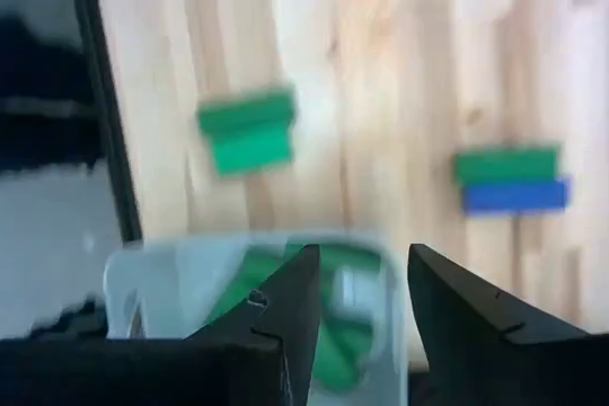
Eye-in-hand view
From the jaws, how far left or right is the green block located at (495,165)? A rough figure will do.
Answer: 11 cm to the right
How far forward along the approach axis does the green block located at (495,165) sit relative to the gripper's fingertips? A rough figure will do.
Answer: 17 cm
